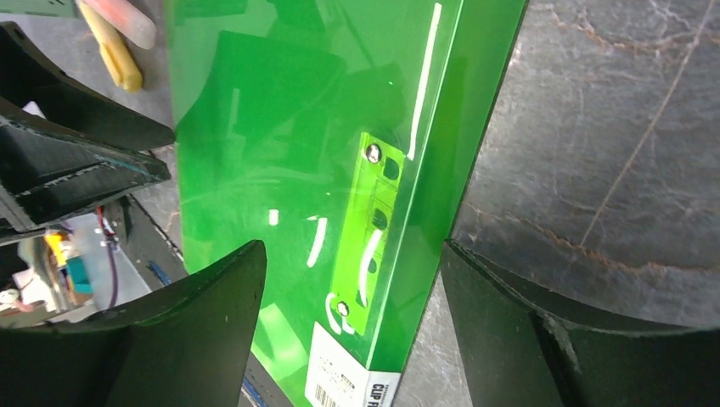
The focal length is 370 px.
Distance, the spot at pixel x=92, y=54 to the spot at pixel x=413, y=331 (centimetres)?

43.4

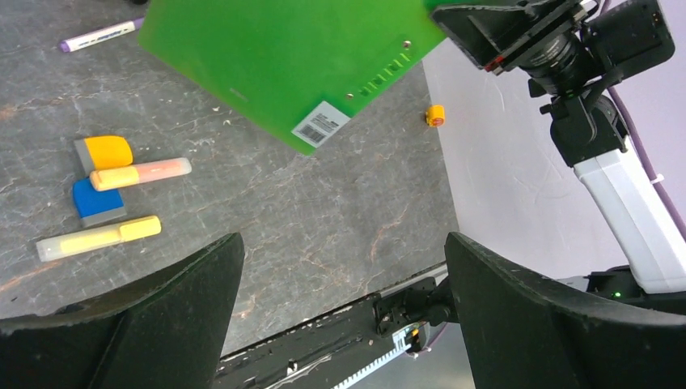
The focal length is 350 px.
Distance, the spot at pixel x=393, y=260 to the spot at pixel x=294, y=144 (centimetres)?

37.2

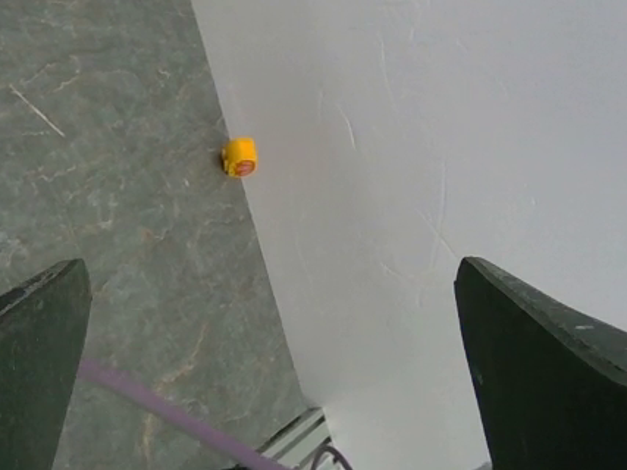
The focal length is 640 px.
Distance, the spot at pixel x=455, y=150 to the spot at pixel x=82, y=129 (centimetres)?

47.5

